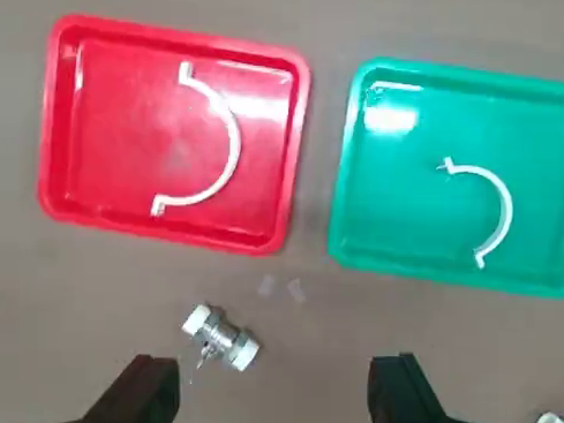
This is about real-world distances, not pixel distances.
<question>need distance pixel (61, 135) to pixel (232, 75)</question>
<answer>239 millimetres</answer>
<question>What's the spatial distance between pixel (0, 369) and pixel (50, 250)?</question>
<answer>203 millimetres</answer>
<question>Tell me the distance from the viewpoint to pixel (369, 9).</question>
<answer>551 millimetres</answer>
<question>Distance of pixel (363, 359) from the lens?</question>
<answer>609 millimetres</answer>
<question>Which is farther from the spot the photo was taken from, pixel (0, 369) or pixel (440, 98)?</question>
<answer>pixel (0, 369)</answer>
<question>From this vantage point, how far off is pixel (50, 250)?</question>
<answer>638 millimetres</answer>
<question>If you measured straight from pixel (440, 98) to pixel (369, 9) with a ruler, what would you get?</question>
<answer>140 millimetres</answer>
